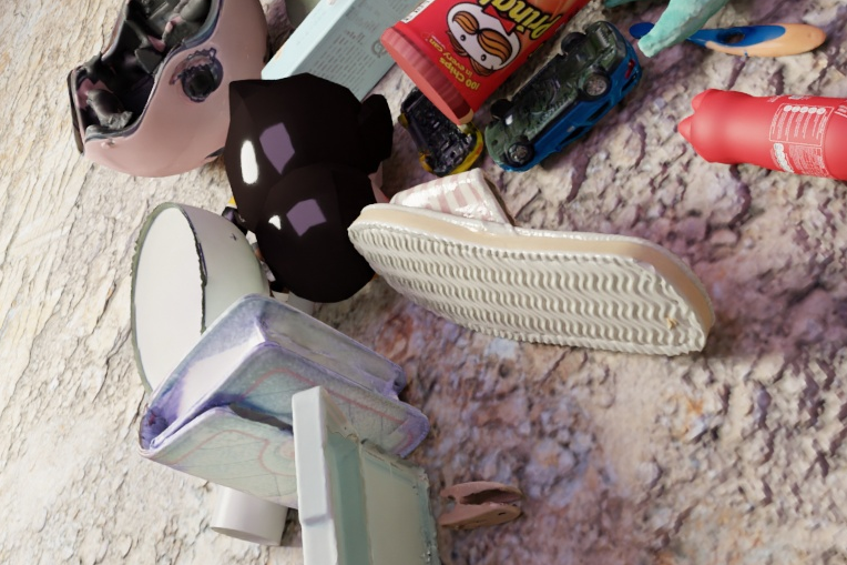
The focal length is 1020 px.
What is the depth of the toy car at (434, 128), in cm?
78.9
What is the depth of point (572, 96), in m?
0.664
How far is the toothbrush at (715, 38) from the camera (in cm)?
62.7
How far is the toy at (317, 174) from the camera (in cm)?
78.3
